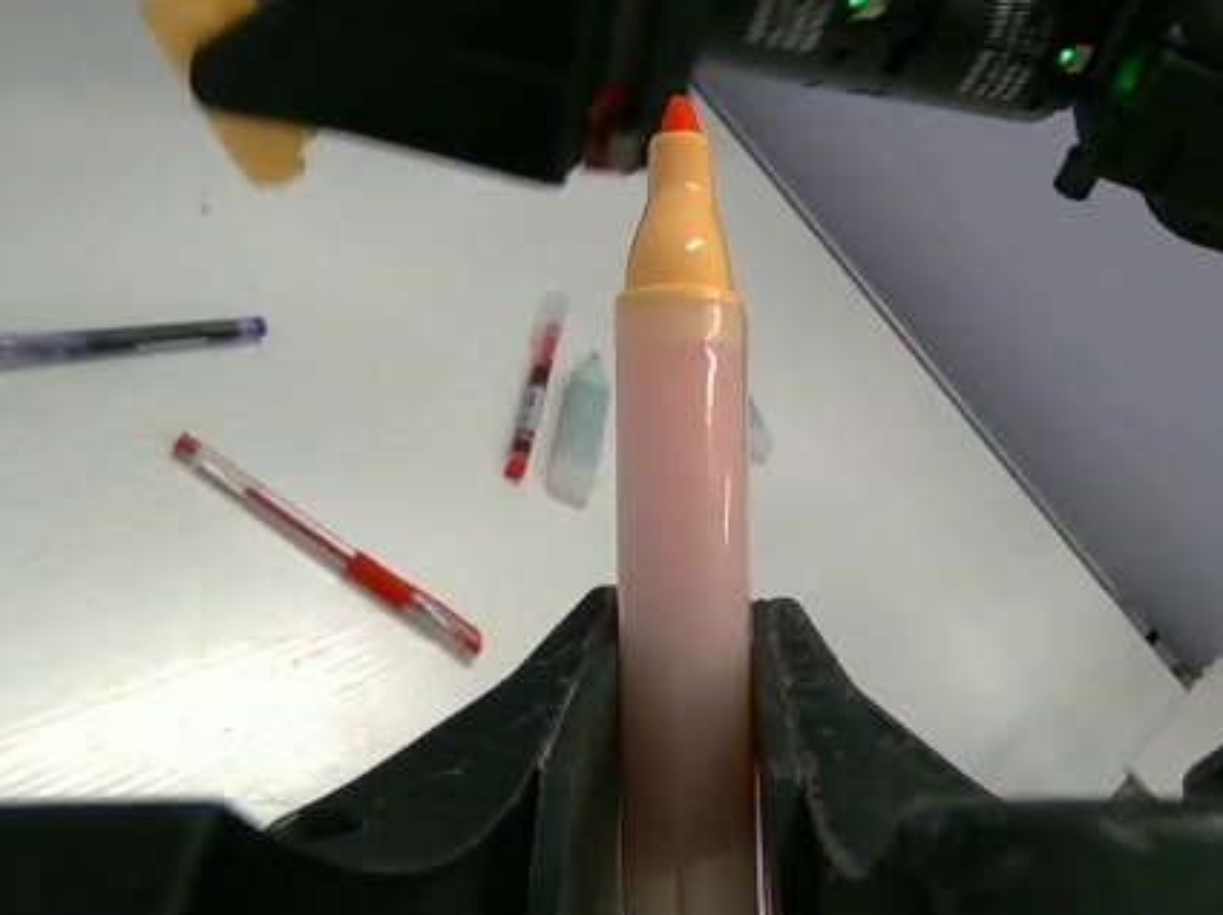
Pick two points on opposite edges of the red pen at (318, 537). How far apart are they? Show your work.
Real size ≈ 14.8 cm
Endpoints: (175, 440), (479, 648)
Size in the image = √((479 − 175)² + (648 − 440)²) = 368 px
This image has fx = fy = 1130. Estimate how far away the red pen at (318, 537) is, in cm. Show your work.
Distance from the camera = focal length × real size / size in the image = 1130 × 14.8 / 368 = 45.4 cm
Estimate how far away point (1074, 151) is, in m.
0.271
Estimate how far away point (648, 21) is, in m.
0.234
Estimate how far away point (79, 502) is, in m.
0.418
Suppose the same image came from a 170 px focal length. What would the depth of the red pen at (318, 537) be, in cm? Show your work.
Distance from the camera = focal length × real size / size in the image = 170 × 14.8 / 368 = 6.8 cm
